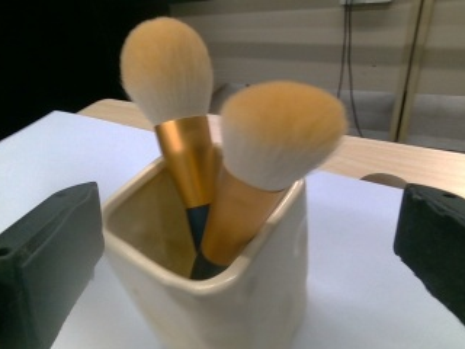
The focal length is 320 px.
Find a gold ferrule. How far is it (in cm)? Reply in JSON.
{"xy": [183, 134], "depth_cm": 15.8}
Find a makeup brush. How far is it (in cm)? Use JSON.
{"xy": [279, 141], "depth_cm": 10.1}
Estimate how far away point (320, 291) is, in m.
0.213
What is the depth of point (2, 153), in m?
0.475
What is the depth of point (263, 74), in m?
1.516
